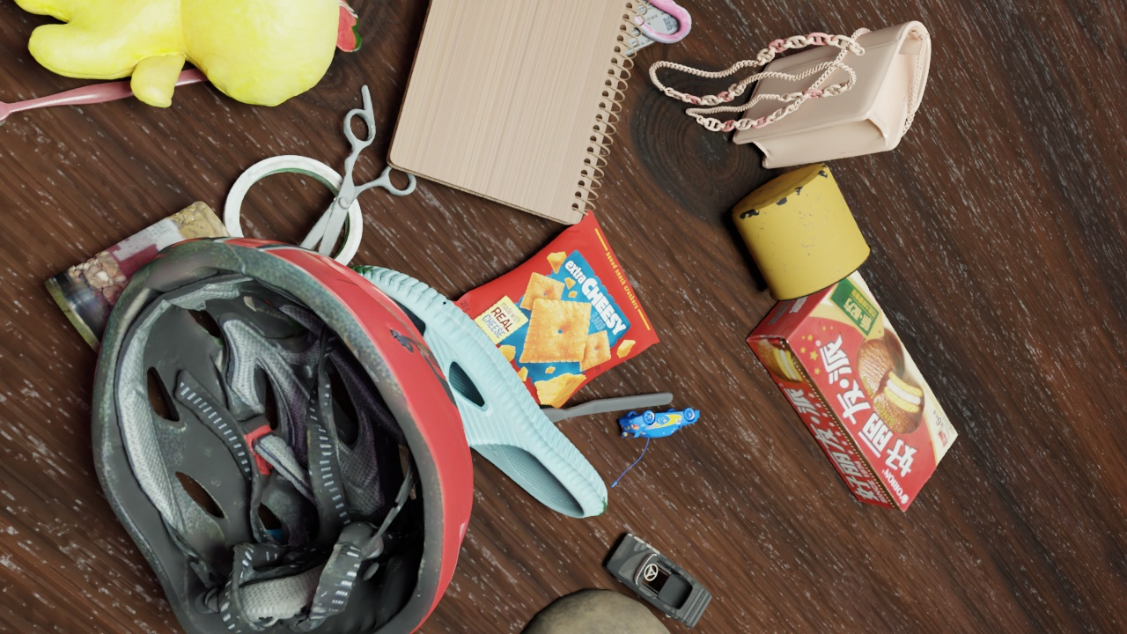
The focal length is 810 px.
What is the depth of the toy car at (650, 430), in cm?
71.1
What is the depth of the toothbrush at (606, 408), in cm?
68.6
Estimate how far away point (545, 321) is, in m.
0.649
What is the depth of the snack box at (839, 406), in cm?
81.2
